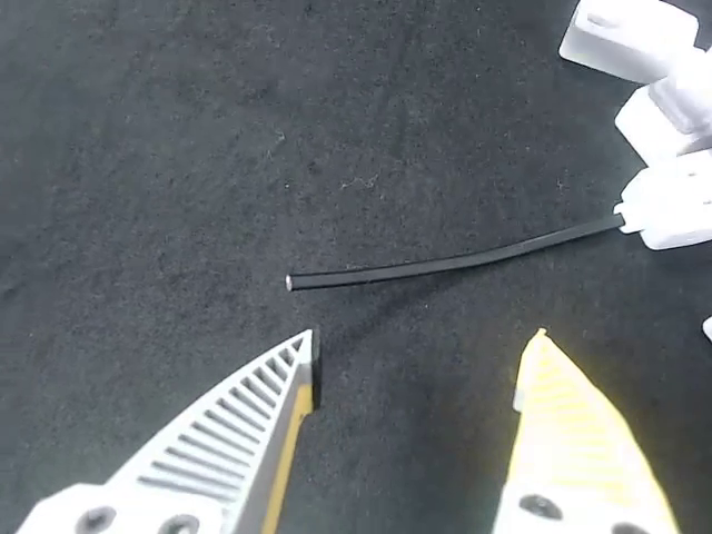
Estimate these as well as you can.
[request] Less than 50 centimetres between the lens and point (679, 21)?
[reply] yes
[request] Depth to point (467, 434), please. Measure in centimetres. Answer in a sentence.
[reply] The distance between the lens and point (467, 434) is 17.0 centimetres.
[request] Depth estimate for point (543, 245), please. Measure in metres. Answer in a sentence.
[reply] The depth of point (543, 245) is 0.191 metres.
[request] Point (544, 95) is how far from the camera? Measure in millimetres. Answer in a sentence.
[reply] Measured from the camera, point (544, 95) is 218 millimetres away.
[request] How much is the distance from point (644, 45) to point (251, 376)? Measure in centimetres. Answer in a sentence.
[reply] The actual distance between point (644, 45) and point (251, 376) is close to 20.4 centimetres.
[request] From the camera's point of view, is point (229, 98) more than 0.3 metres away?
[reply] no
